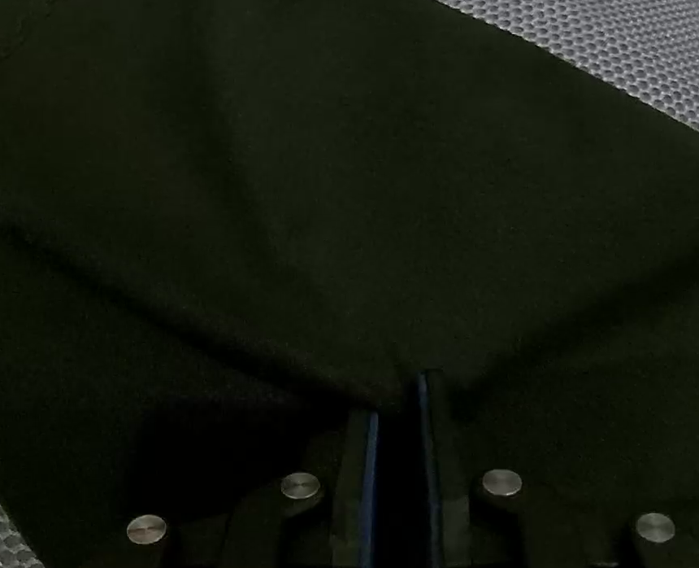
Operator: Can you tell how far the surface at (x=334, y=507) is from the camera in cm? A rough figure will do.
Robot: 8 cm, roughly.
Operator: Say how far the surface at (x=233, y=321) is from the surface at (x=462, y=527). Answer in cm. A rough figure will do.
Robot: 8 cm
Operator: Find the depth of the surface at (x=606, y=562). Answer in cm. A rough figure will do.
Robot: Approximately 6 cm.
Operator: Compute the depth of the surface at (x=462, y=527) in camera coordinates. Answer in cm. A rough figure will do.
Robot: It's roughly 7 cm from the lens.
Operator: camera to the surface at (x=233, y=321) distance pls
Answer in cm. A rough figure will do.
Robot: Roughly 13 cm from the viewpoint.
